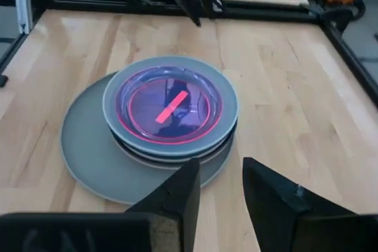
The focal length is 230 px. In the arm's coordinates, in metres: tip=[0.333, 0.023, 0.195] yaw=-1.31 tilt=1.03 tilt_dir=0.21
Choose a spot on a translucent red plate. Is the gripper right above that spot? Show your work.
Translucent red plate: at (169, 105)
Where the gripper would land: (194, 248)
Error right in the image ≈ -0.041 m
Error up in the image ≈ 0.180 m
Image right, in the arm's axes = (cos(yaw), sin(yaw)) = (cos(-1.31), sin(-1.31)) = (0.258, -0.966)
Image up, in the arm's axes = (-sin(yaw), cos(yaw)) = (0.966, 0.258)
Move = error right · image right + error up · image up = -0.041 · (0.258, -0.966) + 0.180 · (0.966, 0.258) = (0.163, 0.086) m
New position = tip + move = (0.333, 0.023) + (0.163, 0.086) = (0.496, 0.109) m
Distance to move = √(0.163² + 0.086²) = 0.184 m
Lined up (within 0.02 m)? 0.184 ≥ 0.02, so no
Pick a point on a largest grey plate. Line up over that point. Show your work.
Largest grey plate: at (85, 157)
Where the gripper would land: (194, 248)
Error right in the image ≈ -0.151 m
Error up in the image ≈ 0.105 m
Image right, in the arm's axes = (cos(yaw), sin(yaw)) = (cos(-1.31), sin(-1.31)) = (0.258, -0.966)
Image up, in the arm's axes = (-sin(yaw), cos(yaw)) = (0.966, 0.258)
Move = error right · image right + error up · image up = -0.151 · (0.258, -0.966) + 0.105 · (0.966, 0.258) = (0.062, 0.173) m
New position = tip + move = (0.333, 0.023) + (0.062, 0.173) = (0.395, 0.196) m
Distance to move = √(0.062² + 0.173²) = 0.184 m
Already lined up (within 0.02 m)? 0.184 ≥ 0.02, so no
